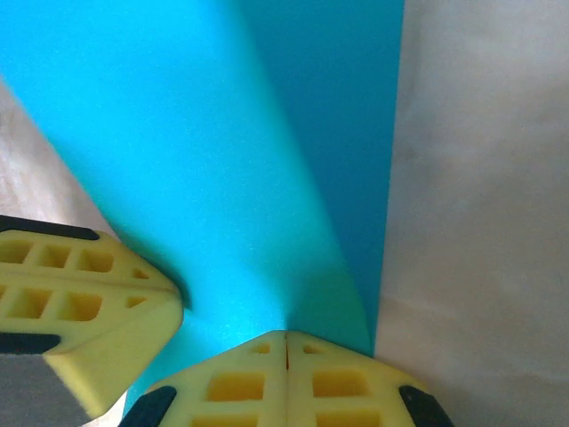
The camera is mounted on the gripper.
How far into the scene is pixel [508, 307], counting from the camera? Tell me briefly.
From the lens, pixel [508, 307] is about 5.6 centimeters away.
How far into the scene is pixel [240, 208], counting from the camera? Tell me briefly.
From the lens, pixel [240, 208] is about 8.6 centimeters away.
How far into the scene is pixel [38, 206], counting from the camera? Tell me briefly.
From the lens, pixel [38, 206] is about 21.7 centimeters away.
